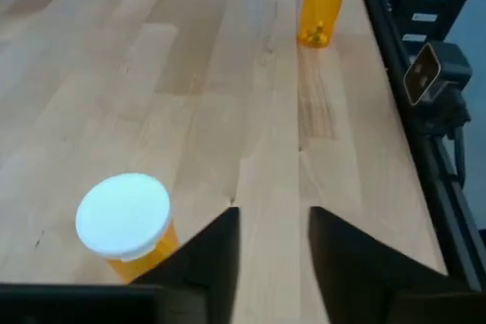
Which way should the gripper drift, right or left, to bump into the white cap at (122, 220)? left
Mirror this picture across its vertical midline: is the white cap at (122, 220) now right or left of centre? right
